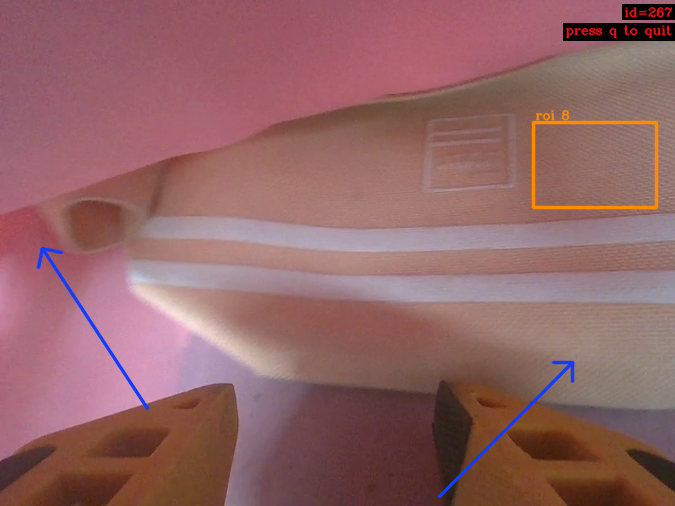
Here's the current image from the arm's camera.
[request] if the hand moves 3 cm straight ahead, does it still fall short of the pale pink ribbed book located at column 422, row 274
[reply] no
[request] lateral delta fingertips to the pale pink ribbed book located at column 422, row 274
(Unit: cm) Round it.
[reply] 2 cm right
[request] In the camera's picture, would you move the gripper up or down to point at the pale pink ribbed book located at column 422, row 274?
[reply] up
